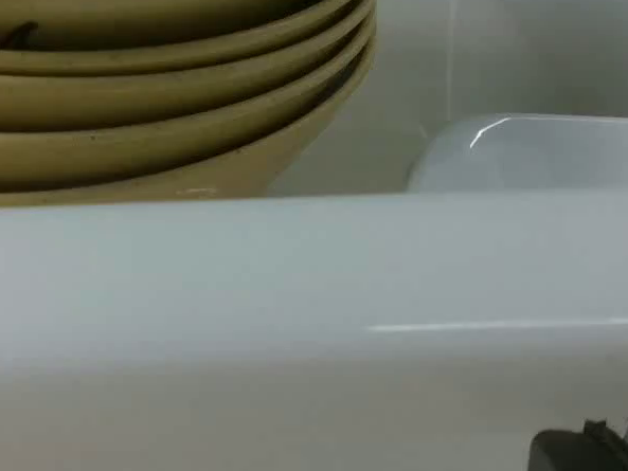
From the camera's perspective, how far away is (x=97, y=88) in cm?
20.9

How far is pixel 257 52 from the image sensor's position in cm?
23.0

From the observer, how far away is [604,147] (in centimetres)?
28.5

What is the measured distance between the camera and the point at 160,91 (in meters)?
0.216

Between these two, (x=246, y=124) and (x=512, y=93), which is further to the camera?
(x=512, y=93)

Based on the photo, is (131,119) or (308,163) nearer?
(131,119)

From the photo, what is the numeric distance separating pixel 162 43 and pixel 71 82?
0.076 feet

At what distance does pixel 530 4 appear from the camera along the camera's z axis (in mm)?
504

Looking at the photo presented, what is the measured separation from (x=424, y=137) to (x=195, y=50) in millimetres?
220

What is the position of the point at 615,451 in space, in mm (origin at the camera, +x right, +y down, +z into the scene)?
(33, 24, 109)

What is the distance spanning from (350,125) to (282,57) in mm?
194

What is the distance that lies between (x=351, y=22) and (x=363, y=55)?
2.6 centimetres

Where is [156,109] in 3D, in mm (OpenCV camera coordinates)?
(-36, -29, 220)

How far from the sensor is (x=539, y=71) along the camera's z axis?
47.7 centimetres

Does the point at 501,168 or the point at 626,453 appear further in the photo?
the point at 501,168

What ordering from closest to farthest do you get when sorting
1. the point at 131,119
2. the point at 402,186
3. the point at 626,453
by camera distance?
the point at 626,453 < the point at 131,119 < the point at 402,186

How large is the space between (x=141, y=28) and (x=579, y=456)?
141mm

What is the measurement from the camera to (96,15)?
0.665 ft

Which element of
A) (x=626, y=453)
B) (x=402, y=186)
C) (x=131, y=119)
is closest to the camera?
(x=626, y=453)

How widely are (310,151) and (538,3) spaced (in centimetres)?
16.7

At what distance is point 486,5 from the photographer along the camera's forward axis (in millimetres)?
534

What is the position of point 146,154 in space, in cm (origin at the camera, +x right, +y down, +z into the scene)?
(-3.9, -1.9, 22.3)

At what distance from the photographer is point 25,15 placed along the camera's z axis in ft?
0.650
